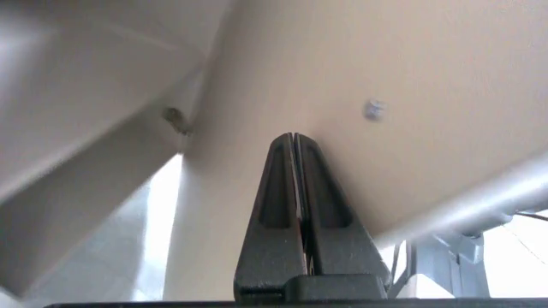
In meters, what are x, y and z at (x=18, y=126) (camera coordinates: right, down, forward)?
(-0.263, -0.032, 0.286)

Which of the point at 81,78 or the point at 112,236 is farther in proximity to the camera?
the point at 112,236

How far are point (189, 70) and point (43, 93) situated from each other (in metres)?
0.193

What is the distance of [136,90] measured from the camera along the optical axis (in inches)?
14.80

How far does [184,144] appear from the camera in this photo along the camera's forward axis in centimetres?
62.6

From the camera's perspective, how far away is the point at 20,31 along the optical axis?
34.5 cm

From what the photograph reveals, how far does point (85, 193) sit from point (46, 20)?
0.300m

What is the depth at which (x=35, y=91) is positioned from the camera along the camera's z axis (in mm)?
313

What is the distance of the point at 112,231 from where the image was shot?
0.625 m

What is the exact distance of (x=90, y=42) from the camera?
0.382 m

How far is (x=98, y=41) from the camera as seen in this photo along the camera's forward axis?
38.9 cm

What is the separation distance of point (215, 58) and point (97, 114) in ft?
0.651

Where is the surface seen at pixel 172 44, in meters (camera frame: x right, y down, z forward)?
(-0.160, -0.180, 0.445)

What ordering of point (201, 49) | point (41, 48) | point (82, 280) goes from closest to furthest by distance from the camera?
point (41, 48) → point (201, 49) → point (82, 280)

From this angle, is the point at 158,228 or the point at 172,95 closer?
the point at 172,95

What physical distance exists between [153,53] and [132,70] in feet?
0.168

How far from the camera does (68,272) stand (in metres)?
0.555

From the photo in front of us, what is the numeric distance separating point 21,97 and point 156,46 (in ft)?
0.628

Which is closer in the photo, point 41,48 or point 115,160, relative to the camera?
point 41,48

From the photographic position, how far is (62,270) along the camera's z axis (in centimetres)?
55.2

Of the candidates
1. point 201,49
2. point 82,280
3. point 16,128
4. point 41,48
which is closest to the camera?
point 16,128

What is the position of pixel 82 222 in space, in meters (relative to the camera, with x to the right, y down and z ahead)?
(-0.342, 0.119, 0.497)

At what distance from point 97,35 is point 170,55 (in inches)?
3.95
